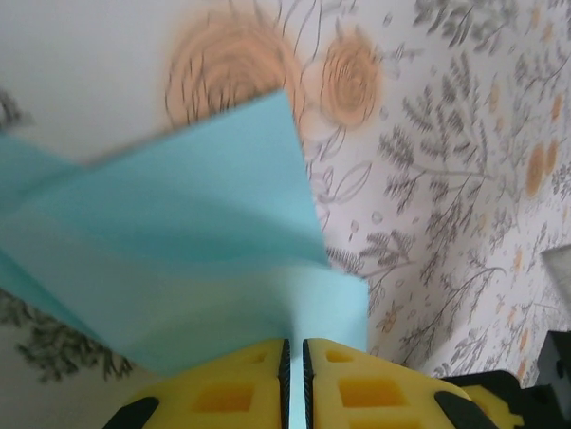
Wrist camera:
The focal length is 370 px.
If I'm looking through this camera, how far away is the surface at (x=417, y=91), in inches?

about 5.5 in

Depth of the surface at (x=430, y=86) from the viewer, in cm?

about 14.6 cm

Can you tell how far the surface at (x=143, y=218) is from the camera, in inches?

about 3.0 in

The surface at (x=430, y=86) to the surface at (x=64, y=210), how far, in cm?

about 13.5 cm

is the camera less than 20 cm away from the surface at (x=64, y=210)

yep

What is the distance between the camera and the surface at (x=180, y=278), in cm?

about 8.5 cm

